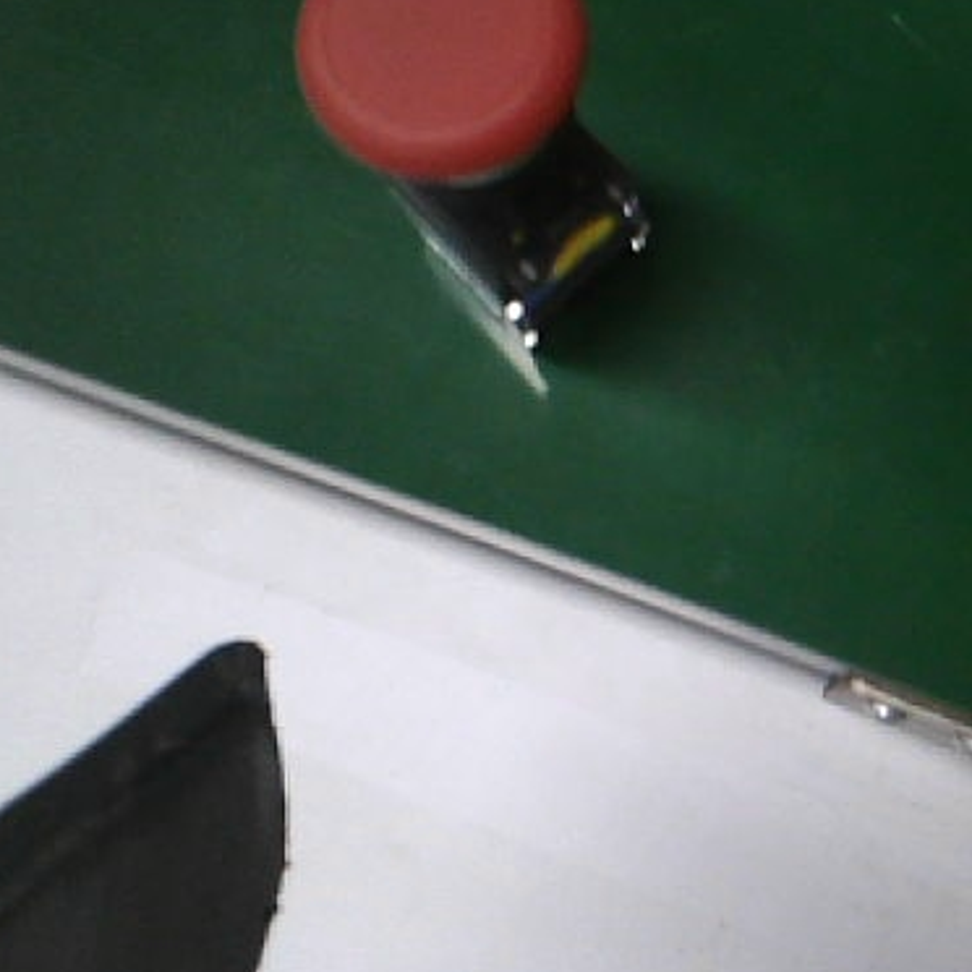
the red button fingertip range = 3.6 in
